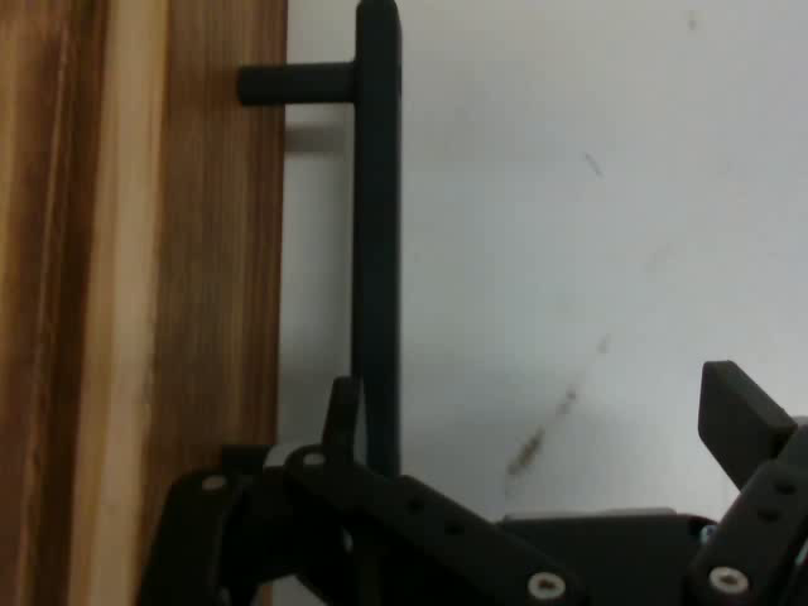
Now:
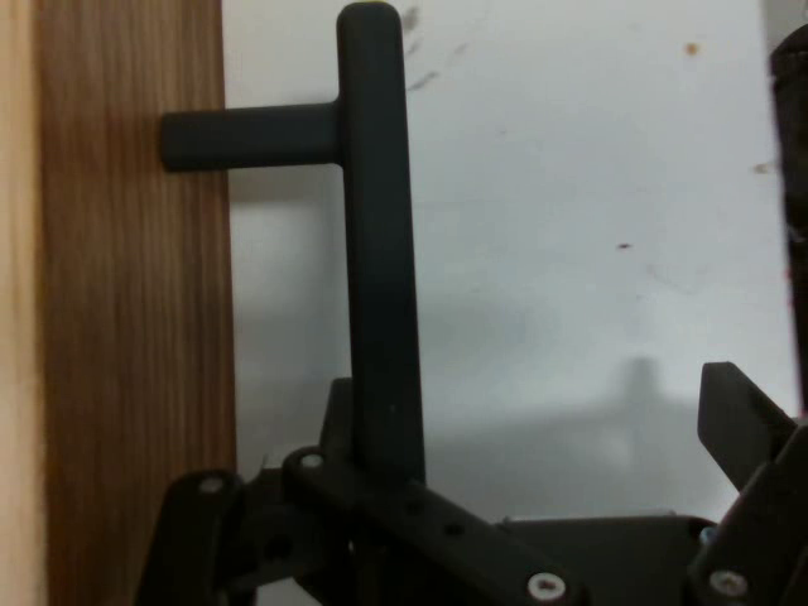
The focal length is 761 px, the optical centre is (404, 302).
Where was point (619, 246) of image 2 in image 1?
out of view
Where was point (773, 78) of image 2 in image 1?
out of view
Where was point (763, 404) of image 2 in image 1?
on the gripper
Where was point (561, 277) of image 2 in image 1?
out of view
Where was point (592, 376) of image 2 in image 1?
out of view
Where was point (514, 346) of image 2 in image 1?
out of view
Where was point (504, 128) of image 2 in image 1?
out of view
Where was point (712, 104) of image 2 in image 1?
out of view
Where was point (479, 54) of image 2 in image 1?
out of view
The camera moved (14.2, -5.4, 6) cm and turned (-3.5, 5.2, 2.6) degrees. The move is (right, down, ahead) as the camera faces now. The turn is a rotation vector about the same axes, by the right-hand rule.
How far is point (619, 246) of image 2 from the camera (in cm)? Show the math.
Same point in image 1: out of view, so can't triangulate
Estimated depth ≈ 22.3 cm
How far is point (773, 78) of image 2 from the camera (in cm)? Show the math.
Same point in image 1: out of view, so can't triangulate
Estimated depth ≈ 22.5 cm
